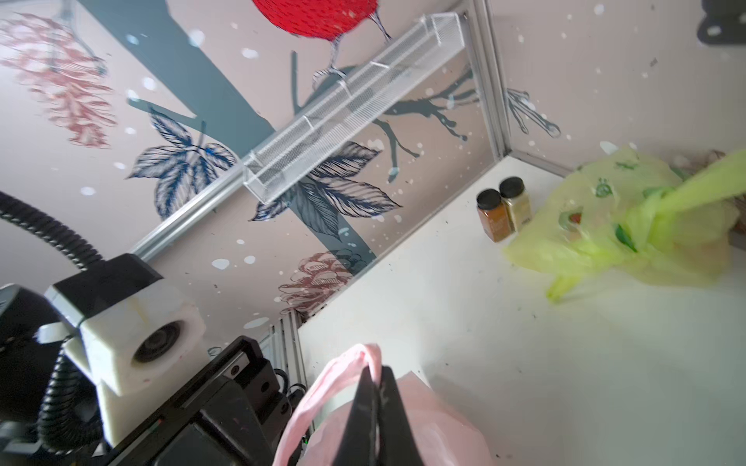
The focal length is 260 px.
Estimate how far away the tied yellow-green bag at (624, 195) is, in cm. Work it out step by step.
True size ≈ 14.0 cm
Edge pixels: (620, 150), (632, 275)
Size in the image = √((632 - 620)² + (275 - 150)²) = 126 px
Distance from the camera = focal length × true size / size in the image = 260 × 14.0 / 126 = 28.9 cm
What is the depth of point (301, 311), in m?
0.77
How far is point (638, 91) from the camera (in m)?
0.41
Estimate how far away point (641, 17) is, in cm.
35.3
